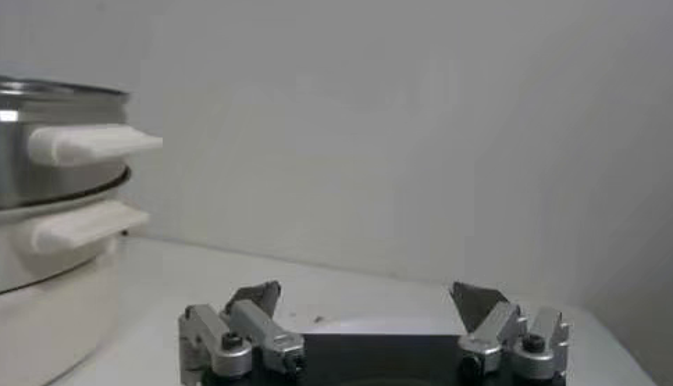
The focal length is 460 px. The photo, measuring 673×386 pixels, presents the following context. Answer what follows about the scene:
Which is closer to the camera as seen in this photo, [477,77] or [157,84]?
[477,77]

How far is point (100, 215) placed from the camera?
33.7 centimetres

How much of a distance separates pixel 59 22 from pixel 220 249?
15.67 inches

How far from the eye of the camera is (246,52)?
0.610 metres

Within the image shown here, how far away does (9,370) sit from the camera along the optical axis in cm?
31.1

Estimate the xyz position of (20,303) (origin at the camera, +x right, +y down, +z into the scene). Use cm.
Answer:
(-21.0, 7.3, 30.6)

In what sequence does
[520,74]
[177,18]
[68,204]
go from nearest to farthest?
[68,204] → [520,74] → [177,18]

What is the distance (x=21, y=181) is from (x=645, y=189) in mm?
652

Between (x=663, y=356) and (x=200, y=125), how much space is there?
712mm

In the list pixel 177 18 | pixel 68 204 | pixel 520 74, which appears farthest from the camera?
pixel 177 18

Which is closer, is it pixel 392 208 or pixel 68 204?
pixel 68 204

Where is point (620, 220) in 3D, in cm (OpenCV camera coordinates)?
(36.8, 3.5, 57.9)

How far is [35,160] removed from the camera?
28.9 centimetres

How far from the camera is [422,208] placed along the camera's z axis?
61.5 centimetres

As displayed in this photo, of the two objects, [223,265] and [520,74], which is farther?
[223,265]

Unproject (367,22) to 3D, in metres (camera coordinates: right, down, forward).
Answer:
(0.040, -0.217, 0.575)

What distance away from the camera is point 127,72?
25.45 inches

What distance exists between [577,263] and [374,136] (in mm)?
319

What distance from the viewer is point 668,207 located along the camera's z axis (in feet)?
1.858

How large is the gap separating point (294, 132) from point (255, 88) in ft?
0.263

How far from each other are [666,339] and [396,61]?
0.521m

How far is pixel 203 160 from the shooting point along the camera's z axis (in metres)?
0.651

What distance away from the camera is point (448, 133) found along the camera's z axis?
23.16 inches
